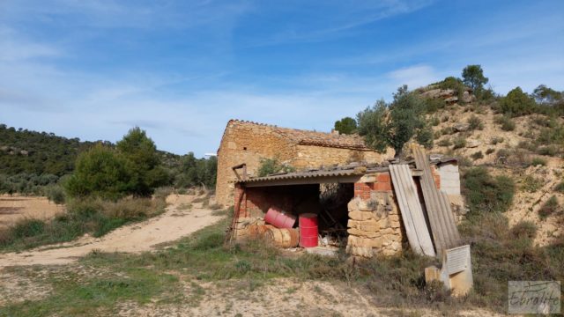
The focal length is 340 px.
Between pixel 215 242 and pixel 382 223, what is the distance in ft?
15.9

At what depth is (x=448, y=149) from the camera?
1720 cm

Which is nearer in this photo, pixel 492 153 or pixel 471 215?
pixel 471 215

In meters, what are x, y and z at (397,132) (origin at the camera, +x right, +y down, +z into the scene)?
(5.24, -1.18, 15.54)

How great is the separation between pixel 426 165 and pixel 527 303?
121 inches

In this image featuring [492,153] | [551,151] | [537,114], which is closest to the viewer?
[551,151]

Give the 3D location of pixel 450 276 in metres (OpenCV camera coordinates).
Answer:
(2.73, 1.91, 5.55)

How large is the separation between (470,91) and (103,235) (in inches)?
928

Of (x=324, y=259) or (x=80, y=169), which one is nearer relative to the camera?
(x=324, y=259)

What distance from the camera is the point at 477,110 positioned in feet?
68.0

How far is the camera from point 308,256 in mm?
7676

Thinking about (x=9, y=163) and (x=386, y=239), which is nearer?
(x=386, y=239)

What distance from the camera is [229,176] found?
17.7 meters

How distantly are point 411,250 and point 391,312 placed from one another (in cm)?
212

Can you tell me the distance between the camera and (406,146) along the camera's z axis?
55.3ft

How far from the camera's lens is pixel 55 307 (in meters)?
5.00

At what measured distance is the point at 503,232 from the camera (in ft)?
26.0

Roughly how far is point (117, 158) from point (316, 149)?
11.4m

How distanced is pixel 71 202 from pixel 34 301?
12.0 meters

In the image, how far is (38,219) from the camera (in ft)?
43.7

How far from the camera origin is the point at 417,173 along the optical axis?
7.19m

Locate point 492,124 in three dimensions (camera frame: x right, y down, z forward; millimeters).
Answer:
(11246, -1815, 18391)

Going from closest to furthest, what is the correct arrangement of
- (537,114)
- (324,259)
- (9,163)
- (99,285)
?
(99,285) < (324,259) < (537,114) < (9,163)
